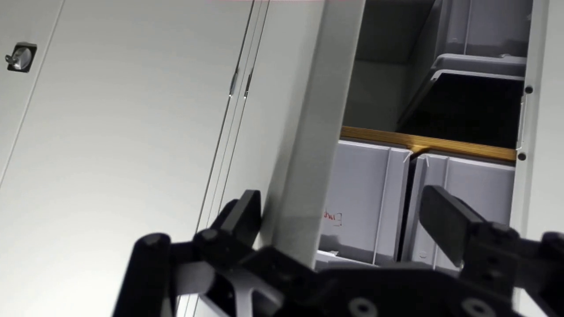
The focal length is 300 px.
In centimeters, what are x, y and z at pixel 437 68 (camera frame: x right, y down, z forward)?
(40.8, -22.8, 77.0)

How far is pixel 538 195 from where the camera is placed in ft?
1.987

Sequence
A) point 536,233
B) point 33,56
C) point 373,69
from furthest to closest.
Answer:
point 373,69, point 33,56, point 536,233

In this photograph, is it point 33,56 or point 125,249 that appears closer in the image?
point 125,249

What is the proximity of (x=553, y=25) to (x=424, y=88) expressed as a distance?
28.8cm

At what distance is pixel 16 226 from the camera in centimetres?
83.2

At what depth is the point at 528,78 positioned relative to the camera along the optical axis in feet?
2.161

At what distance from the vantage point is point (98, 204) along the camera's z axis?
0.794m

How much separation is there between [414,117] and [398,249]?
55.8 centimetres

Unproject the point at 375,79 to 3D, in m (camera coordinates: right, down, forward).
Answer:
(0.438, -0.351, 1.351)

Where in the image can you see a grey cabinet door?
(303, 167)

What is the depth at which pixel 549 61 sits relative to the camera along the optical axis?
0.646 m

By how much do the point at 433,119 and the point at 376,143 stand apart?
44.5 cm

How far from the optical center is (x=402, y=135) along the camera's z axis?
2.294 feet

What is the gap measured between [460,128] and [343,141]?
555 mm

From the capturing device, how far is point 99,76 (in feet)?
2.840

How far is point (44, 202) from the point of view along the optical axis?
2.716ft

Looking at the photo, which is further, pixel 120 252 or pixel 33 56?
pixel 33 56
